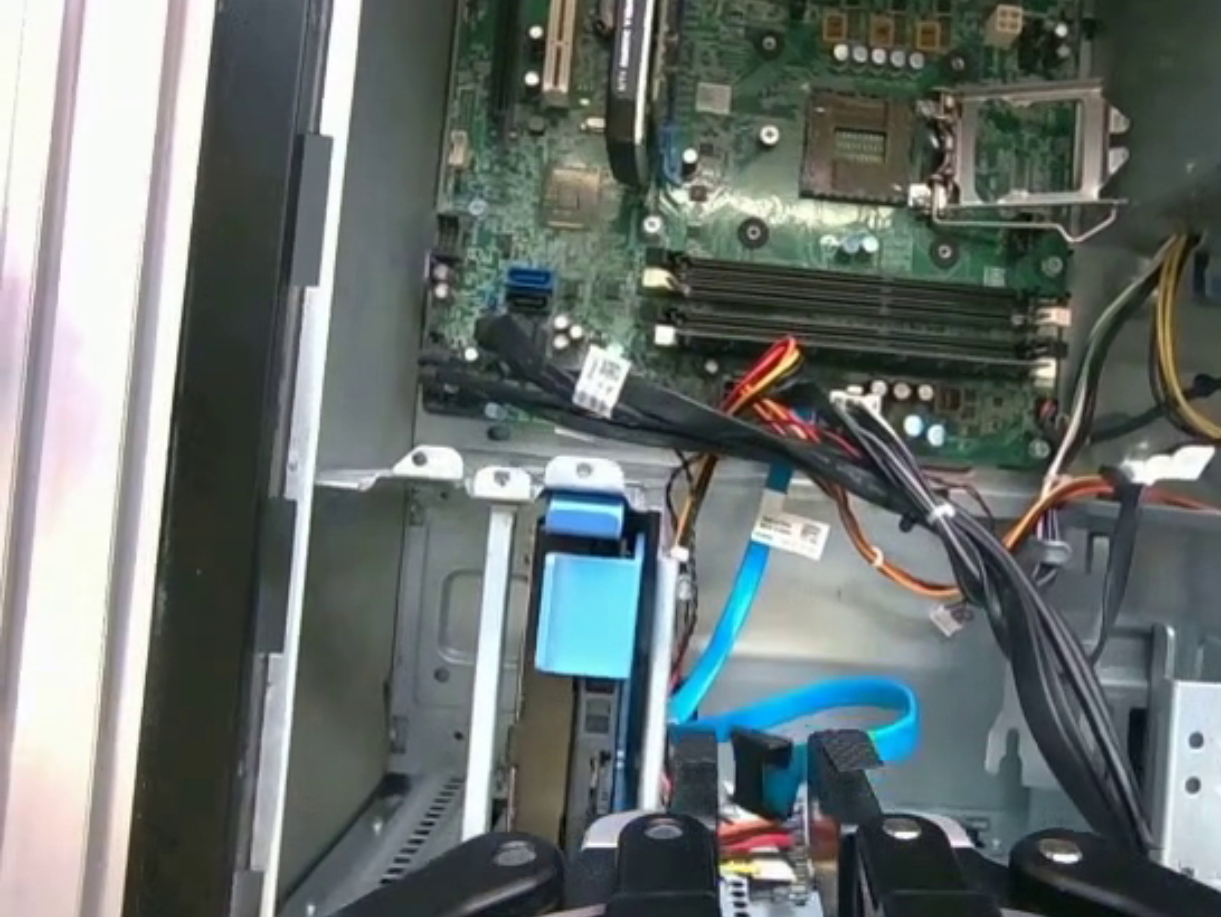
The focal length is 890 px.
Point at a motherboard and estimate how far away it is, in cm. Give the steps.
Location: (756, 112)
Edges: (447, 111), (1099, 185)
Size in the image = sqrt((1099 - 447)^2 + (185 - 111)^2) = 656 px
Actual size: about 24.6 cm
Distance = focal length * actual size / size in the image = 890 * 24.6 / 656 = 33.4 cm
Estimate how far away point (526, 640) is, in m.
0.199
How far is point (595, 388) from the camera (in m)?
0.264
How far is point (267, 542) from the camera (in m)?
0.179
